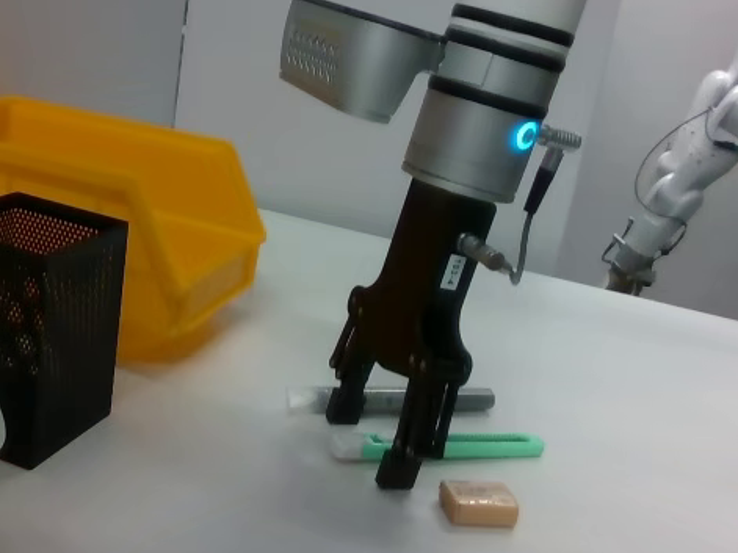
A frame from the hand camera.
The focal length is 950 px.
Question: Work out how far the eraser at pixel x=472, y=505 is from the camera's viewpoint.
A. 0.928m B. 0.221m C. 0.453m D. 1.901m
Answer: C

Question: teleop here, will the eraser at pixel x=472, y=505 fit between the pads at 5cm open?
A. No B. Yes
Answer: B

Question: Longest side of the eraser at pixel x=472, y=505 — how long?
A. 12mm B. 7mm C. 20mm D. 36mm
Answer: D

